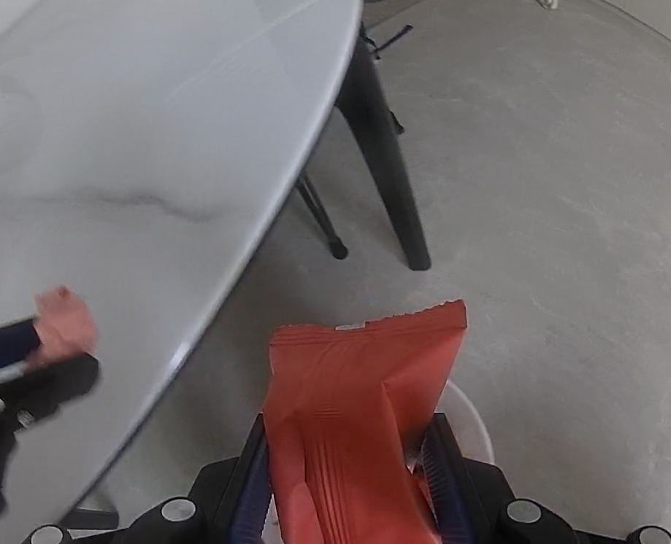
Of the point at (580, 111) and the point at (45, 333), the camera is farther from the point at (580, 111).
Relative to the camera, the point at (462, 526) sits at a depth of 69 millimeters.
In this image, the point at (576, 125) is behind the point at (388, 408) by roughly 1027 millimeters.
